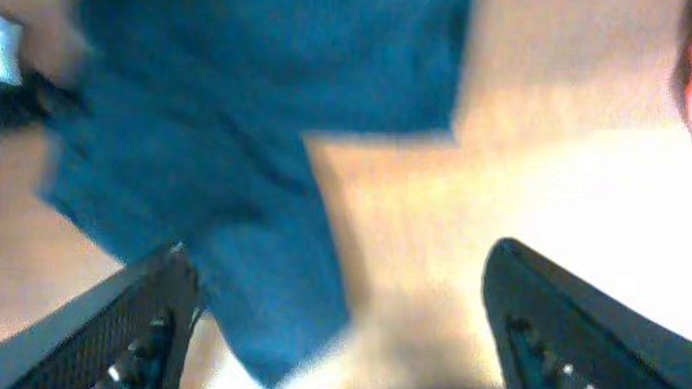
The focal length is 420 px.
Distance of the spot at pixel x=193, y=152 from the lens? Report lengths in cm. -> around 50.1 cm
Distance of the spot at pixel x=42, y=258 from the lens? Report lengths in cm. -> around 60.3 cm
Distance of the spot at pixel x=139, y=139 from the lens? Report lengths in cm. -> around 51.1 cm
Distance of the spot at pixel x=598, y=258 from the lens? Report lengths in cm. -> around 40.0 cm
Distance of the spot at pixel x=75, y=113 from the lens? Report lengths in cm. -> around 51.8 cm
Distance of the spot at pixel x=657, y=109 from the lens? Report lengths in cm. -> around 37.9 cm
